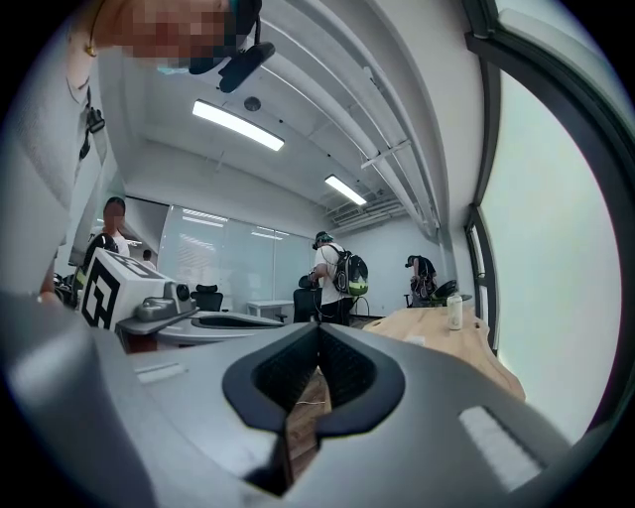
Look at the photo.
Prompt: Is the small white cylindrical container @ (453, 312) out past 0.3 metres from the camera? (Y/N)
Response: Y.

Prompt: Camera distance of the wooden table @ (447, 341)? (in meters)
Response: 0.5

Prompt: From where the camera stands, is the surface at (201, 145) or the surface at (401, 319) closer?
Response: surface at (401, 319)

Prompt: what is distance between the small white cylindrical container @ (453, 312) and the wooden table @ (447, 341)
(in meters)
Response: 0.2

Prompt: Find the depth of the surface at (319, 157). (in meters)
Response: 2.7

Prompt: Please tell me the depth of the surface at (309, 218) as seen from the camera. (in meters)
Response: 4.2

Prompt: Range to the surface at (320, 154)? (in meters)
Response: 2.6

